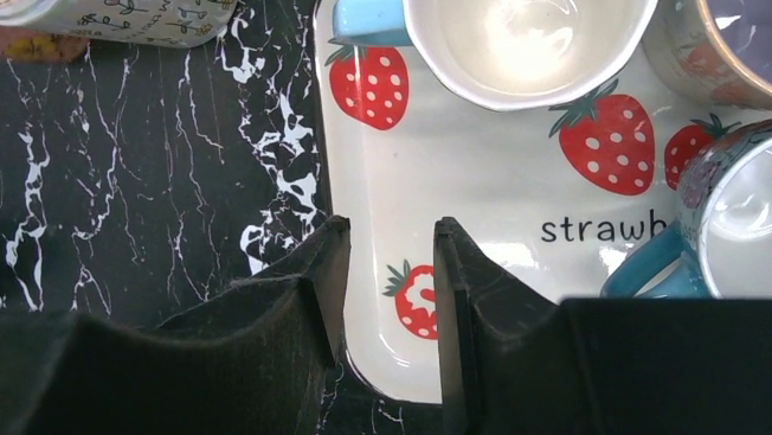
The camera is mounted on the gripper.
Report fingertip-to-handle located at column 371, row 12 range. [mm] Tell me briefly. approx 84 mm
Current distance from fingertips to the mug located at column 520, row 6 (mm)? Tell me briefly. Approximately 147 mm.
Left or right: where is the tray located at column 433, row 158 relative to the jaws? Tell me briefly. Right!
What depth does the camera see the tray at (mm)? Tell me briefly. Approximately 295 mm.
